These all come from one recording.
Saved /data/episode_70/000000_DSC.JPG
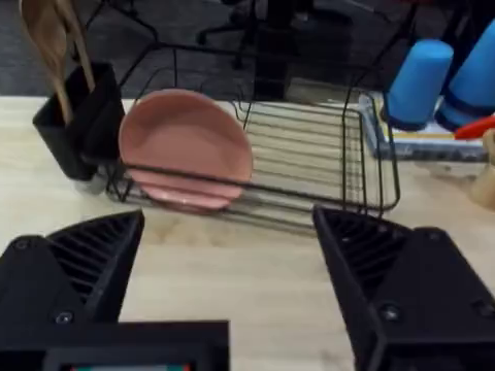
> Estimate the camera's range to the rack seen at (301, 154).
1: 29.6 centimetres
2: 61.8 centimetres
2: 61.8 centimetres
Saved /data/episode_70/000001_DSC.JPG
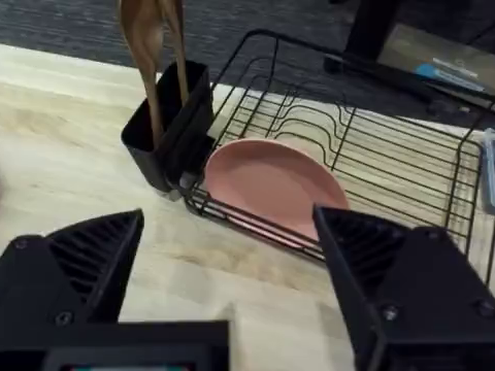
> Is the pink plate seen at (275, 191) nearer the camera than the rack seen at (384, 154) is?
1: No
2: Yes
2: Yes
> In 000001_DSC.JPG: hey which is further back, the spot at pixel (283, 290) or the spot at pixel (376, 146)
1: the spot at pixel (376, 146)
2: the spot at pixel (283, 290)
1: the spot at pixel (376, 146)
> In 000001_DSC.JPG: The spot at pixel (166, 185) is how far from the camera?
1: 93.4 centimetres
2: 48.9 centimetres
2: 48.9 centimetres
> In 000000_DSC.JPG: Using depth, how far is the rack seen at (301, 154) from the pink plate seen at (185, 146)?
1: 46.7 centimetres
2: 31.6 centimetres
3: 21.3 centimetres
3: 21.3 centimetres
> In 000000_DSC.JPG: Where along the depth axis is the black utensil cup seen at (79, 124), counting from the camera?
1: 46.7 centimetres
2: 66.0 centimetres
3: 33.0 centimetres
1: 46.7 centimetres
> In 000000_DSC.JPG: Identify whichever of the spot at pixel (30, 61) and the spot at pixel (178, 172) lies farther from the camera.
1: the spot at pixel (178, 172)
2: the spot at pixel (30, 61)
2: the spot at pixel (30, 61)
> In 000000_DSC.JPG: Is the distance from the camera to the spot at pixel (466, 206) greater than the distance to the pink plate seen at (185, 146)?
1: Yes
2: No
1: Yes
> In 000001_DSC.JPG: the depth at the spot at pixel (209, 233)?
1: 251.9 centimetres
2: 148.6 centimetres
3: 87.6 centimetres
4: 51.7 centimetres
4: 51.7 centimetres
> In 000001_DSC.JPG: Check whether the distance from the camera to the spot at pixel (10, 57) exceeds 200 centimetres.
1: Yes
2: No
2: No
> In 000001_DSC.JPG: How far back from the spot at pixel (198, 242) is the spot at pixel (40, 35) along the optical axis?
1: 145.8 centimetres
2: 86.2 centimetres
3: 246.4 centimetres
1: 145.8 centimetres
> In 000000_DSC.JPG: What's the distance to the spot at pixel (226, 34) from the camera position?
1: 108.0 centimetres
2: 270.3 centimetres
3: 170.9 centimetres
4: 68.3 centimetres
2: 270.3 centimetres
